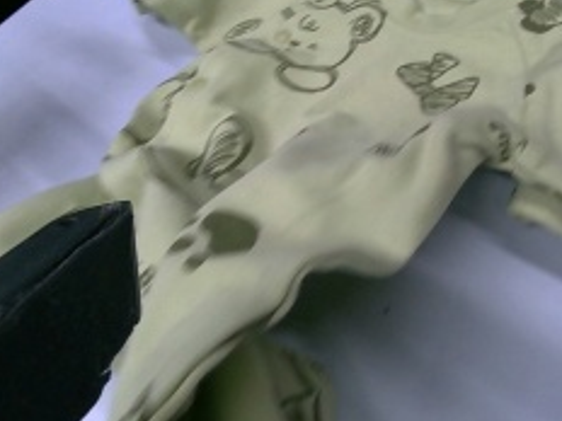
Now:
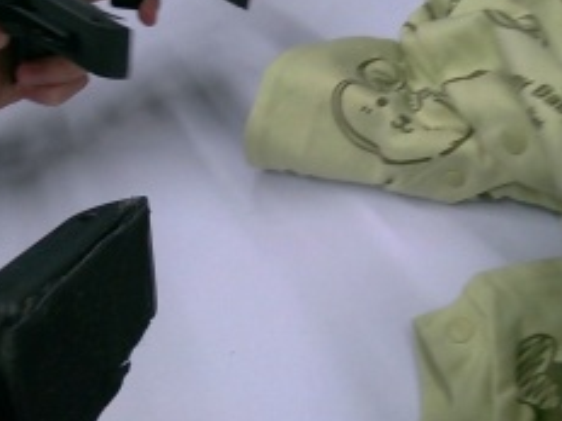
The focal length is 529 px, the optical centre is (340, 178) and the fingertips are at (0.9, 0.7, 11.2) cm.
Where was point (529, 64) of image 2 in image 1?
[216, 188]
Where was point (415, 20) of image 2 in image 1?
[115, 150]
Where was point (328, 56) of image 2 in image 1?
out of view
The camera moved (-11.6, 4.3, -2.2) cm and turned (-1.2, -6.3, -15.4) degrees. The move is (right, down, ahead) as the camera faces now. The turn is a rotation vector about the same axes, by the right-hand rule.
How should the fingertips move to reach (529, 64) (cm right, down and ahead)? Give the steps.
In image 1: (216, 188)
Lens distortion: small
Corrected for the turn = (216, 188) rotated by (1.2, 6.3, 15.4) degrees = (279, 152)
Shift in x = 279 - 529 = -250 px
Pixels from centre = 279 - 340 = -61 px
Depth = (focal length * move right - pixels from centre * move ahead) / shift = (529 * (-11.6) - (-61) * (-2.2)) / (-250) = (-6136.4 - 134.2) / (-250) = -6270.6 / (-250) = 25.1 cm
Right of the camera = (x - centre x) * depth / focal length = (529 - 340) * 25.1 / 529 = 9.0 cm
Down from the camera = (y - centre y) * depth / focal length = (64 - 178) * 25.1 / 529 = -5.4 cm
From the fingertips = (right, down, depth) - fingertips = (9.0, -5.4, 25.1) - (0.9, 0.7, 11.2) = (8.1, -6.1, 13.9) cm
Between the fingers? no
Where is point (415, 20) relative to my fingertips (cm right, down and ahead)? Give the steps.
In image 1: (115, 150)
Lens distortion: small
Corrected for the turn = (115, 150) rotated by (1.2, 6.3, 15.4) degrees = (196, 91)
Shift in x = 196 - 415 = -219 px
Pixels from centre = 196 - 340 = -144 px
Depth = (focal length * move right - pixels from centre * move ahead) / shift = (529 * (-11.6) - (-144) * (-2.2)) / (-219) = (-6136.4 - 316.8) / (-219) = -6453.2 / (-219) = 29.5 cm
Right of the camera = (x - centre x) * depth / focal length = (415 - 340) * 29.5 / 529 = 4.2 cm
Down from the camera = (y - centre y) * depth / focal length = (20 - 178) * 29.5 / 529 = -8.8 cm
From the fingertips = (right, down, depth) - fingertips = (4.2, -8.8, 29.5) - (0.9, 0.7, 11.2) = (3.3, -9.5, 18.3) cm
Between the fingers? no
